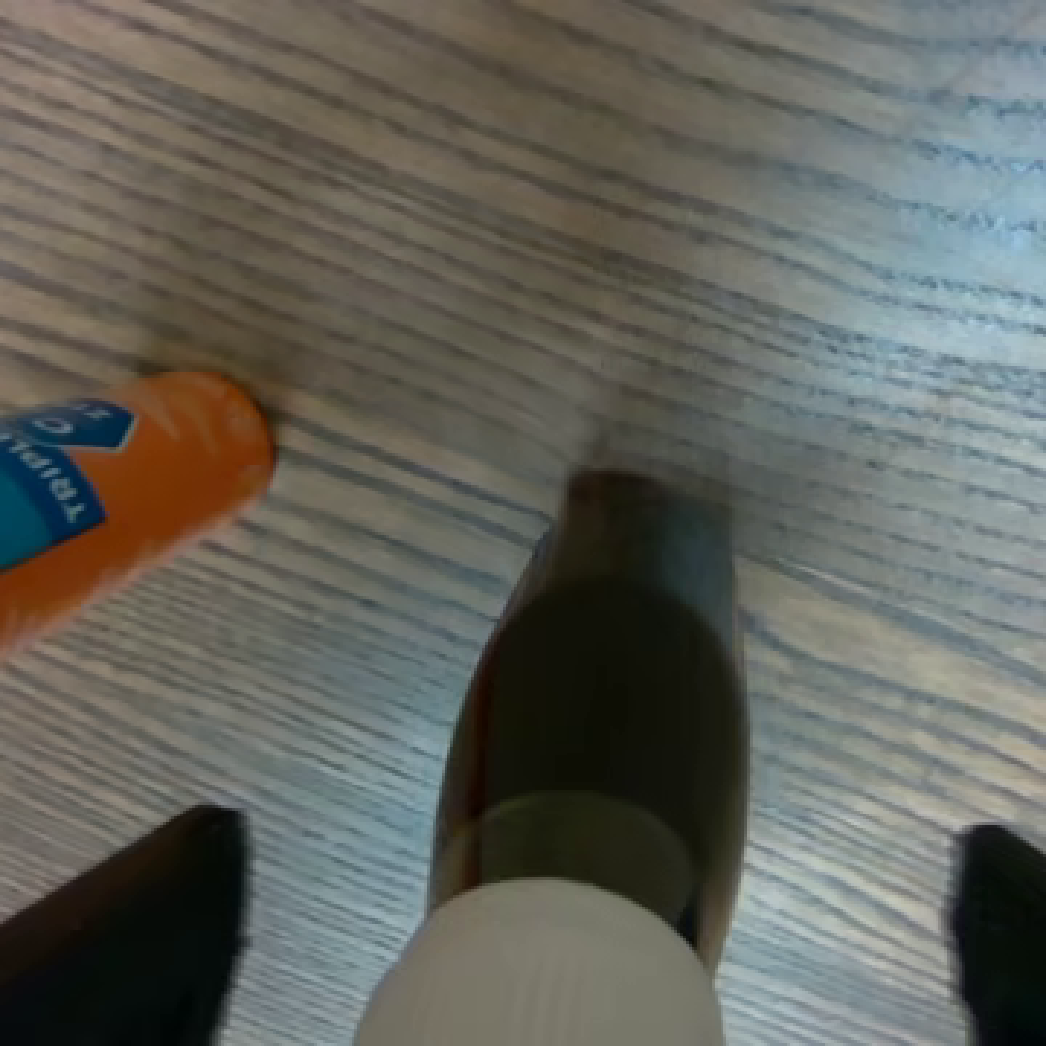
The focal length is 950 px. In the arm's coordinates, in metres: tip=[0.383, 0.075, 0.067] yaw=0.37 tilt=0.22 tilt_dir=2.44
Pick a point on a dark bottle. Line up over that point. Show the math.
Dark bottle: pixel (597, 771)
Spot straight below the gripper: (638, 609)
Offset right in the picture ~ 0.002 m
Offset up in the picture ~ 0.012 m (measured parallel to the ground, though from here the point appears below the landing spot)
Picture right, in the arm's axes = (cos(yaw), sin(yaw)) = (cos(0.37), sin(0.37)) = (0.932, 0.362)
Picture up, in the arm's axes = (-sin(yaw), cos(yaw)) = (-0.362, 0.932)
Move = offset right * picture right + offset up * picture up = 0.002 * (0.932, 0.362) + 0.012 * (-0.362, 0.932) = (-0.002, 0.012) m
Goal = tip + move = (0.383, 0.075) + (-0.002, 0.012) = (0.381, 0.087) m
Distance to move = sqrt((-0.002)**2 + 0.012**2) = 0.012 m
Lined up before the move (within 0.02 m)? 0.012 < 0.02, so yes
